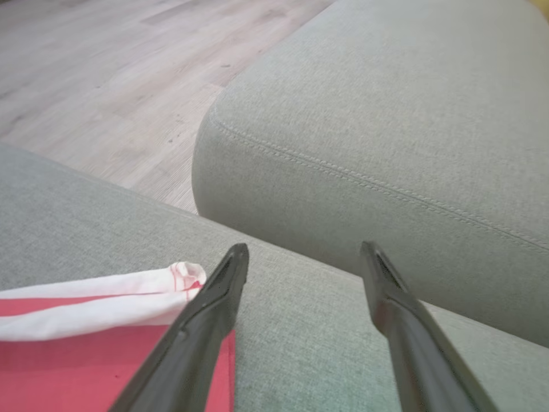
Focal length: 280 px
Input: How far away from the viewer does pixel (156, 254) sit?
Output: 18.5 cm.
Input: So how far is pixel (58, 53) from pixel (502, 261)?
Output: 154.6 cm.
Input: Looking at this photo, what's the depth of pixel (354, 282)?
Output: 18.4 cm.
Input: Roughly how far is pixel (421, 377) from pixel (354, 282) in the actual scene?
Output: 13.1 cm.
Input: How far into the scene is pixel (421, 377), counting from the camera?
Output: 5.6 cm.
